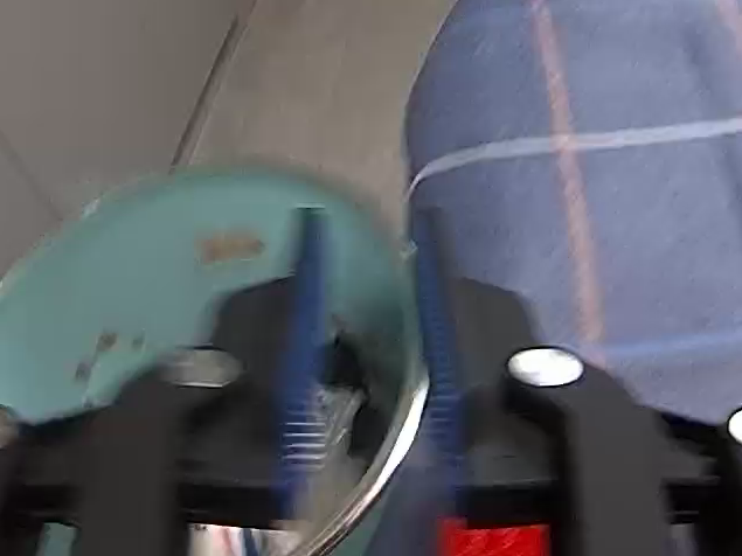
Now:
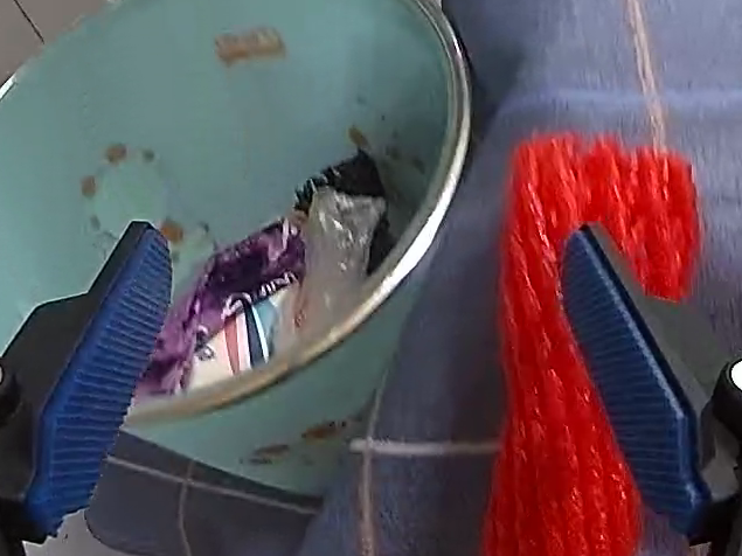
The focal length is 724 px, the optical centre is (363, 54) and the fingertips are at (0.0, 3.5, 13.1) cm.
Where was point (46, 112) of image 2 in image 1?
[40, 307]
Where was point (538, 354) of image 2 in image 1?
out of view
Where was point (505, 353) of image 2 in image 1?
out of view
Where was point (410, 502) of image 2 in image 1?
out of view
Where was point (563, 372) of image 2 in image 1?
out of view
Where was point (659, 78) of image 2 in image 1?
[602, 332]
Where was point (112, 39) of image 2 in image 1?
[100, 243]
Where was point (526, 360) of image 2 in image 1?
out of view
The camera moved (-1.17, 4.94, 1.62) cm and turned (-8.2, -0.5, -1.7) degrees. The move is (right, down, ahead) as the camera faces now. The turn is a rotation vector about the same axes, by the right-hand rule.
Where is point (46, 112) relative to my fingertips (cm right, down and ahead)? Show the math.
In image 1: (40, 307)
Lens distortion: too large to triangulate
Estimated depth ~ 33.2 cm
Right of the camera ~ -15.7 cm
Down from the camera ~ 2.9 cm
From the fingertips = (right, down, depth) - fingertips = (-15.7, 2.9, 33.2) - (0.0, 3.5, 13.1) = (-15.7, -0.6, 20.1) cm
Would closing now pinch that exact spot? no
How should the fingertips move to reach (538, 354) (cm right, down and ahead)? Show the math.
In image 1: out of view, so can't triangulate
Estimated depth ~ 13.7 cm
Right of the camera ~ 3.6 cm
Down from the camera ~ 6.2 cm
From the fingertips = (right, down, depth) - fingertips = (3.6, 6.2, 13.7) - (0.0, 3.5, 13.1) = (3.6, 2.7, 0.6) cm
Would closing now pinch that exact spot? no
